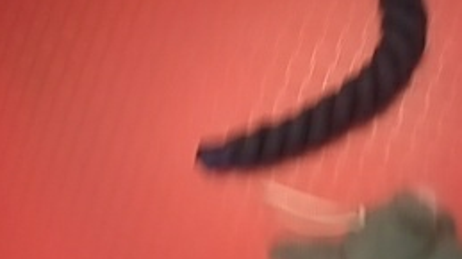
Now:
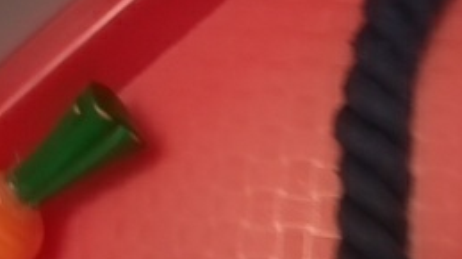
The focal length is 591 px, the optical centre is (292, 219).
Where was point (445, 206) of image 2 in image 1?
out of view
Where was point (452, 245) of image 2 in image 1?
out of view
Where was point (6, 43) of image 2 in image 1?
out of view
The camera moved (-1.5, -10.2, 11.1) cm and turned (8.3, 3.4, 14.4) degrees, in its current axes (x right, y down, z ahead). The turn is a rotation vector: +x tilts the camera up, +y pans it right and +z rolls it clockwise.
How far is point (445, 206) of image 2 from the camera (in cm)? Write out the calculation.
Match in image 1: out of view, so can't triangulate
Depth ≈ 13.9 cm
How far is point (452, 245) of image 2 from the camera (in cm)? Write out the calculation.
Match in image 1: out of view, so can't triangulate
Depth ≈ 13.8 cm
